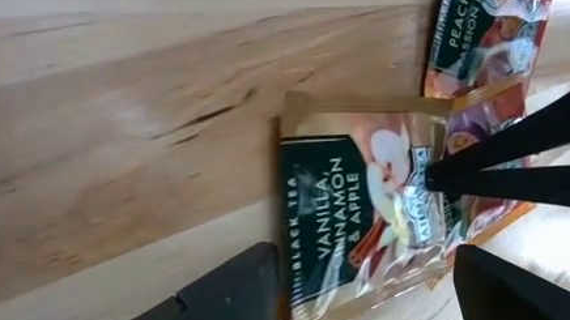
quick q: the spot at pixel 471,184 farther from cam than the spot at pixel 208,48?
yes
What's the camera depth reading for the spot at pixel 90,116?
78 mm
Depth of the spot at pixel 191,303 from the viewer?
71 mm
